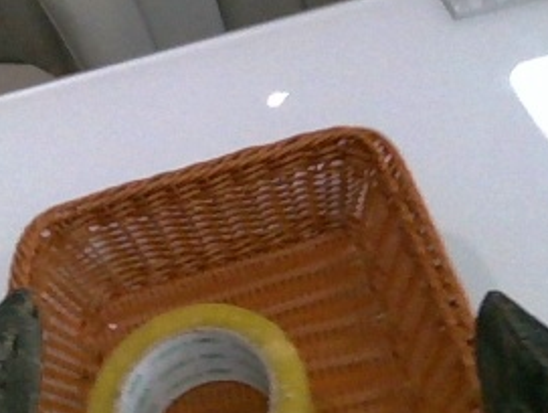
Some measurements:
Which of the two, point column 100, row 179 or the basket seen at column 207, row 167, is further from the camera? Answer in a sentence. Point column 100, row 179, it's more distant.
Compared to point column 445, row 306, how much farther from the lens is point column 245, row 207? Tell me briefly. 11.3 centimeters more distance.
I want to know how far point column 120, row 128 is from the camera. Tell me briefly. Approximately 68.5 centimeters.
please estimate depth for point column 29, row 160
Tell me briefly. Close to 67.8 centimeters.
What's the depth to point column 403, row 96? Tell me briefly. 63.9 centimeters or so.
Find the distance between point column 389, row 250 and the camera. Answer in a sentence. It's 47.0 centimeters away.
